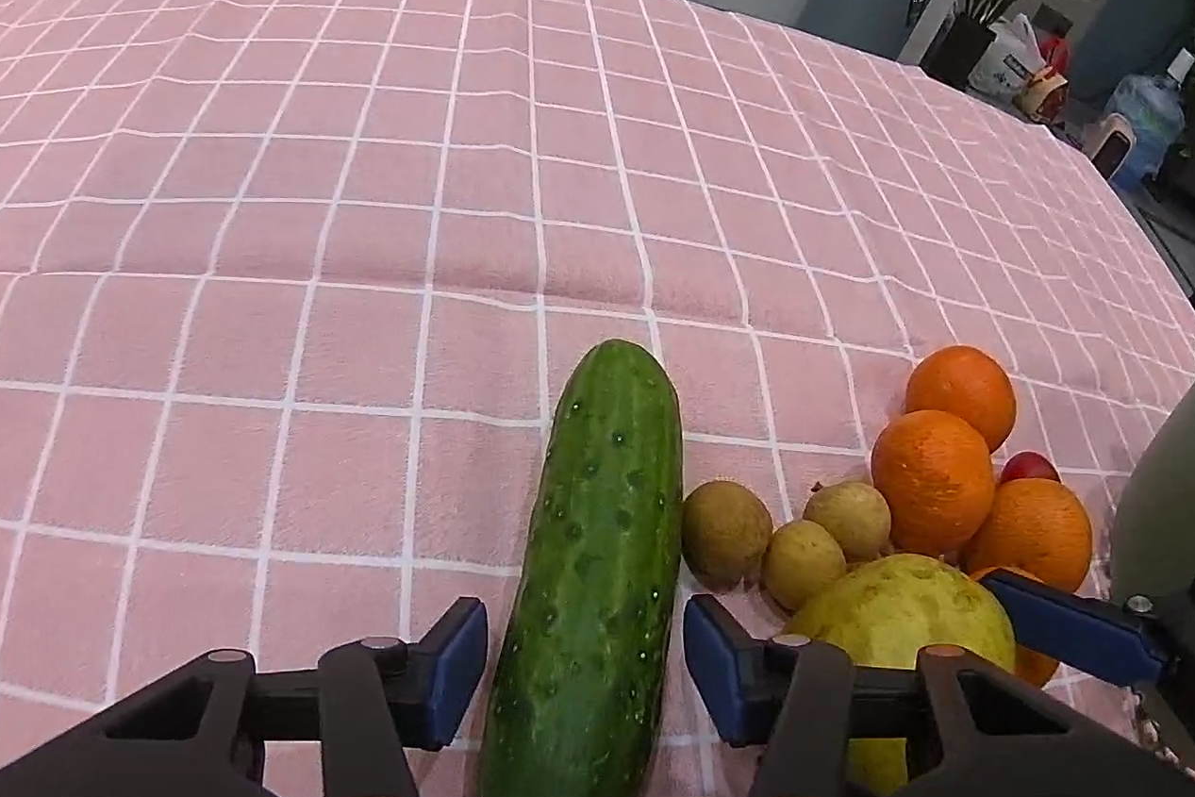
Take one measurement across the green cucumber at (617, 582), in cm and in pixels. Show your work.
Actual span ≈ 3.6 cm
Edge pixels: (522, 567), (675, 591)
Span in pixels = √((675 − 522)² + (591 − 567)²) = 155 px
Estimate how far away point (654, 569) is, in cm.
15.6
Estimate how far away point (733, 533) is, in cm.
18.5
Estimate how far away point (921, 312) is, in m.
0.295
